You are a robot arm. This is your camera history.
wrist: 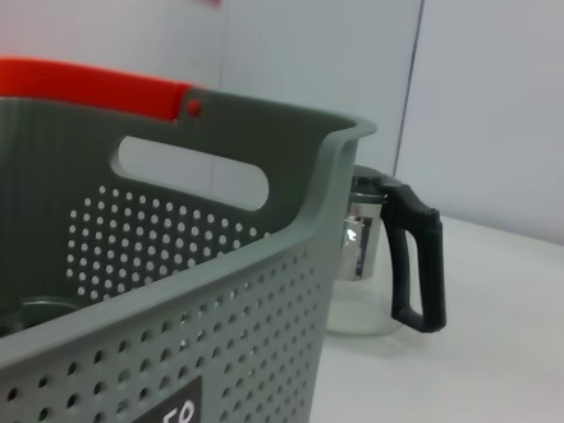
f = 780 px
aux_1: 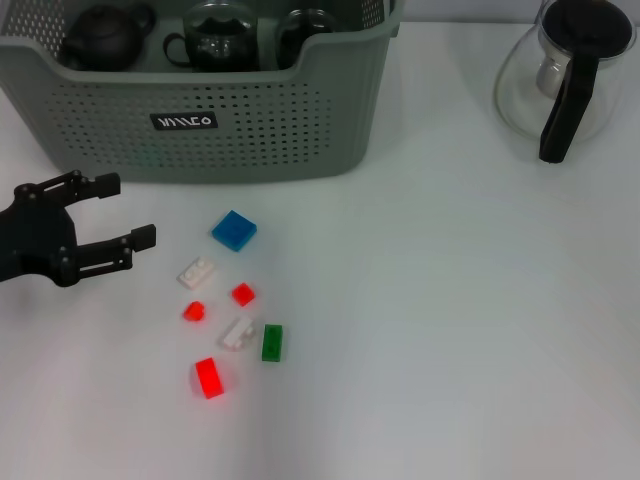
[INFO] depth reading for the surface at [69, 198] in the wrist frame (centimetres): 48.3
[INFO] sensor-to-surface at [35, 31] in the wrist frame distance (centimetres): 49.6
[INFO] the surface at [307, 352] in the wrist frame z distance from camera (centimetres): 36.9
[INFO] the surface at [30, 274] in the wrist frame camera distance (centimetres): 49.2
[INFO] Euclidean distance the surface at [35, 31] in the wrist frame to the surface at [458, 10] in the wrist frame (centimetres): 57.0
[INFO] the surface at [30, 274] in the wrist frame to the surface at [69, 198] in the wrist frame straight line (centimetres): 5.7
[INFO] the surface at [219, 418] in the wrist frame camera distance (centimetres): 29.4
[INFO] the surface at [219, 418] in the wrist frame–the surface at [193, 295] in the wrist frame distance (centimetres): 6.3
